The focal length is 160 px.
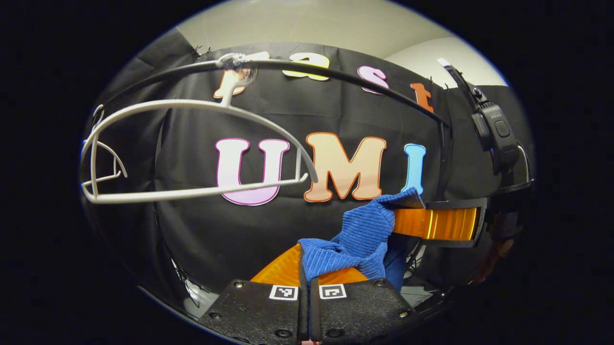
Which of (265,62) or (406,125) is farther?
(406,125)

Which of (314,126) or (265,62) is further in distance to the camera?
(314,126)

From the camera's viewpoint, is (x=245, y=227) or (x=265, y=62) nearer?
(x=265, y=62)

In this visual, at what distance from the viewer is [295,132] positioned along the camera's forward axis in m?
0.584

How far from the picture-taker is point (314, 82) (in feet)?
1.834

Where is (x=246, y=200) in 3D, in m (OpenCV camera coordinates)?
(-0.237, 0.117, 0.568)

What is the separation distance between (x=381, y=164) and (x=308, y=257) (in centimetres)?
63.9

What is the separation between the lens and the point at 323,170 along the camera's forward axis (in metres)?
0.582

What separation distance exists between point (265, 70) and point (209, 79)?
327 millimetres

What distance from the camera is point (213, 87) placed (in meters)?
0.554

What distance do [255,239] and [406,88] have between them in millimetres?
1189

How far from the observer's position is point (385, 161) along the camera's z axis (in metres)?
0.630

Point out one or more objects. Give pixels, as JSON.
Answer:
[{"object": "blue cloth", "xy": [357, 239]}, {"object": "small hanger", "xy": [108, 165]}, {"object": "big hanger", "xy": [192, 143]}]

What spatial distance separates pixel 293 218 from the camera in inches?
23.33

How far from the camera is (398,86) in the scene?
61.4 centimetres

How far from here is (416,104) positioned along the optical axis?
0.682ft

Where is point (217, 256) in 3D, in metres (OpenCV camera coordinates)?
(-0.416, 0.431, 0.527)

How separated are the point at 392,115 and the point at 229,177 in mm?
820
